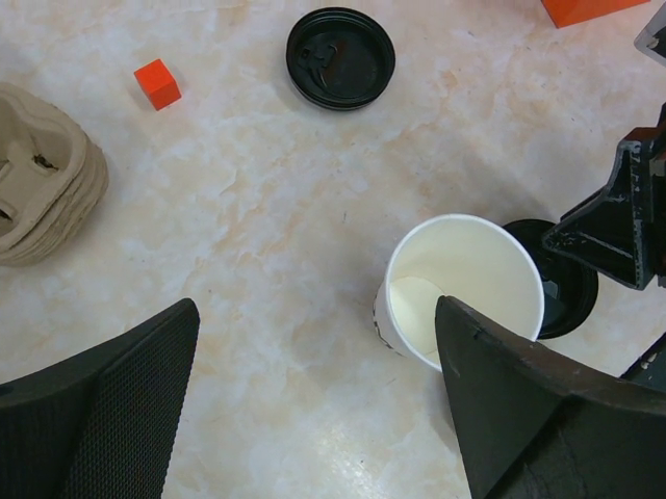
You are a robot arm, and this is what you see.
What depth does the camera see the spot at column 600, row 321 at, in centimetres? 36.5 centimetres from the camera.
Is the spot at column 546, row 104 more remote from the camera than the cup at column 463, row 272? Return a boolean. True
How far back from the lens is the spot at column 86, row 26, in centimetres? Around 39.2 centimetres.
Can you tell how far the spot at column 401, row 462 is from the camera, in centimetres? Roughly 32.3 centimetres from the viewpoint.
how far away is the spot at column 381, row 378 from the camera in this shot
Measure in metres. 0.336 metres, roughly.
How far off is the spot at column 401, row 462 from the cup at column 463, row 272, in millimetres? Estimated: 143 millimetres.
